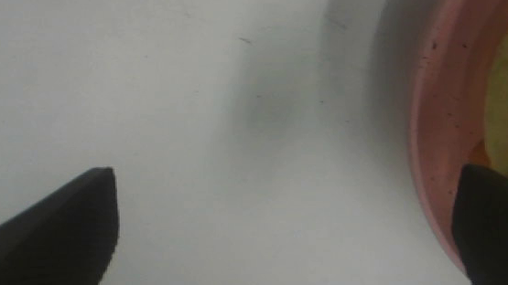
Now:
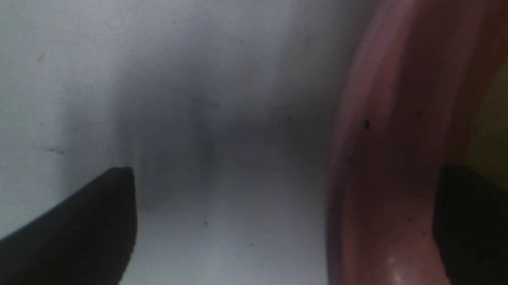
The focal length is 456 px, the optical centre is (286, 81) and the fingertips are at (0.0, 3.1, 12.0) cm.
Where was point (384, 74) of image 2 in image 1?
[449, 17]
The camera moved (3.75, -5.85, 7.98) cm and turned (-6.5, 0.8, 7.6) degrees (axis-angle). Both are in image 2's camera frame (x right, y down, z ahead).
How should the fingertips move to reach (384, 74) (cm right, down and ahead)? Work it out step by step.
In image 1: (449, 17)
Lens distortion: small
With the camera's turn undone = (449, 17) rotated by (6.5, -0.8, -7.6) degrees = (432, -58)
Shift in y = -58 − 74 = -132 px
Pixels from centre = -58 − 81 = -139 px
Depth = (focal length × move down − pixels from centre × move ahead) ÷ shift = (456 × (-5.85) − (-139) × 7.98) ÷ (-132) = (-2667.6 − (-1109.22)) ÷ (-132) = -1558.38 ÷ (-132) = 11.8 cm
Right of the camera = (x − centre x) × depth ÷ focal length = (384 − 286) × 11.8 ÷ 456 = 2.5 cm
Down from the camera = (y − centre y) × depth ÷ focal length = (74 − 81) × 11.8 ÷ 456 = -0.2 cm
Offset = (right, down, depth) − fingertips = (2.5, -0.2, 11.8) − (0.0, 3.1, 12.0) = (2.5, -3.3, -0.2) cm
Between the fingers? no
